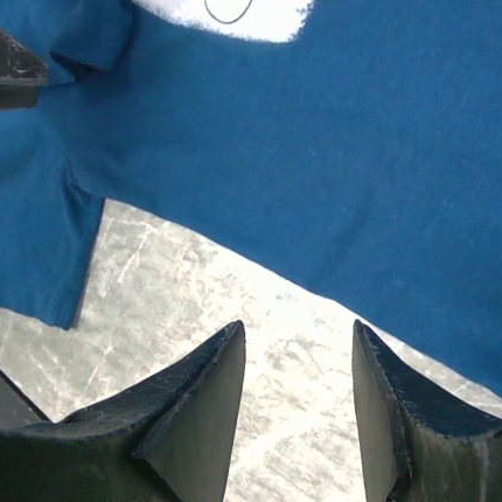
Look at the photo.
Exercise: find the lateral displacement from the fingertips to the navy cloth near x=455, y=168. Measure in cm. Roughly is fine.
7 right
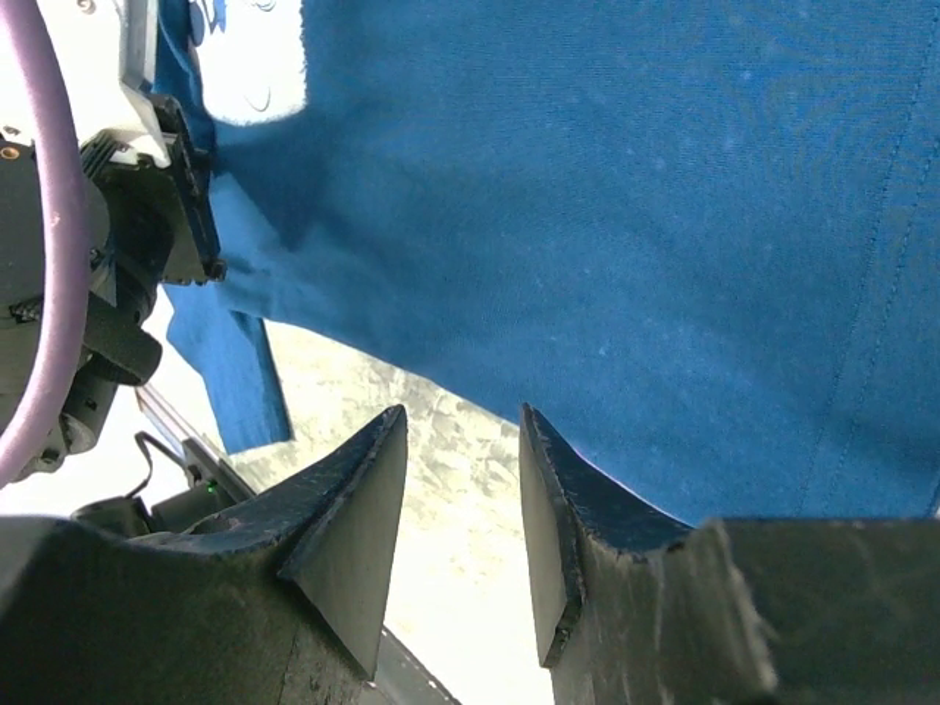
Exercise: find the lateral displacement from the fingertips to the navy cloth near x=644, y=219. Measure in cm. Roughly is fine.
5 right
